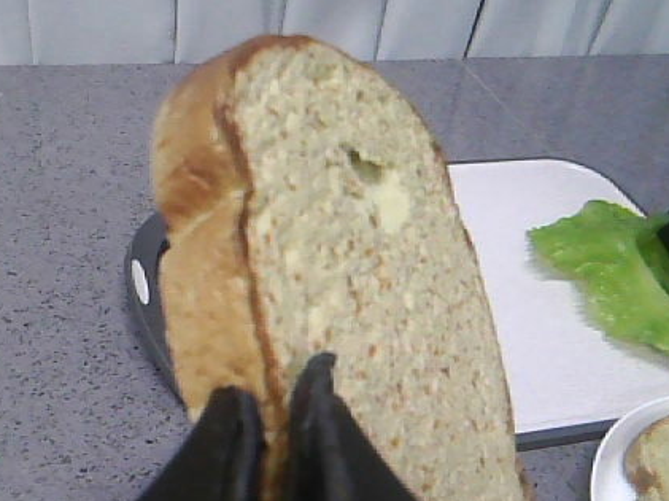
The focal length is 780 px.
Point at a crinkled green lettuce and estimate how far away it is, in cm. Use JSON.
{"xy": [606, 245], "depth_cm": 46.9}
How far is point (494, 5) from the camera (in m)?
0.729
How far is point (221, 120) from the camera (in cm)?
12.9
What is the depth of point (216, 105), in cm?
13.0
